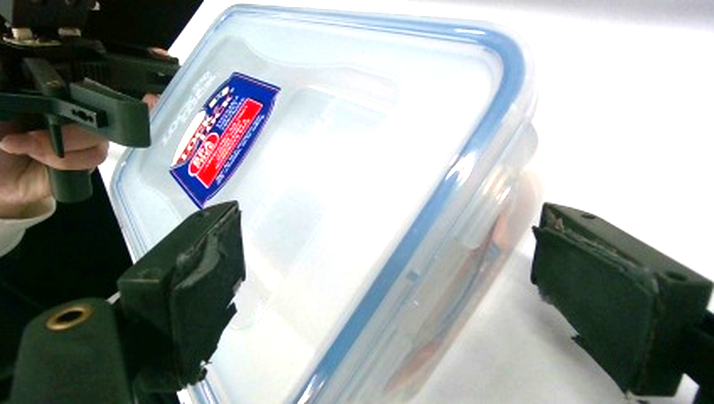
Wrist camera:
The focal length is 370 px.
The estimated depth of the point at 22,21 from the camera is 20.5cm.
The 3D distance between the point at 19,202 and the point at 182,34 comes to 27.6cm.
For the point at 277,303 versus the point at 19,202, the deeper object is the point at 19,202.
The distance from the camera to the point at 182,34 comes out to 43.7cm.
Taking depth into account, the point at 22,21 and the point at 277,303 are 23.5cm apart.
